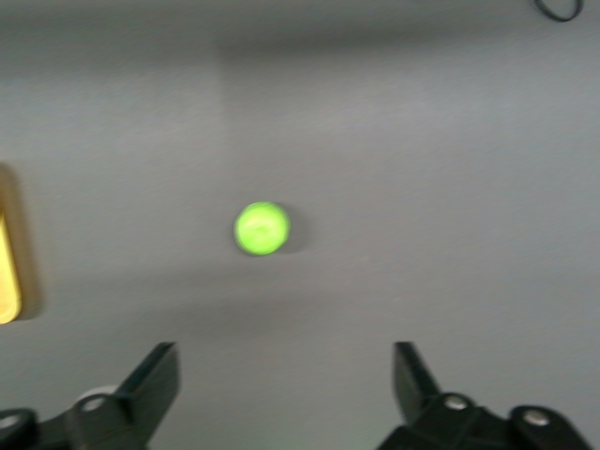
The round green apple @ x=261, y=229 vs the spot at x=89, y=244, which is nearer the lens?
The round green apple @ x=261, y=229
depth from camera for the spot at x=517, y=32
20.5 inches
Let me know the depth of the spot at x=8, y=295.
23.9 inches
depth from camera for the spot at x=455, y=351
24.1 inches
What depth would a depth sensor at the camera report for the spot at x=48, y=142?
22.2 inches
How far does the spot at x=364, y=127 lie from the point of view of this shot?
21.6 inches
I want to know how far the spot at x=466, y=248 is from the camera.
22.8 inches
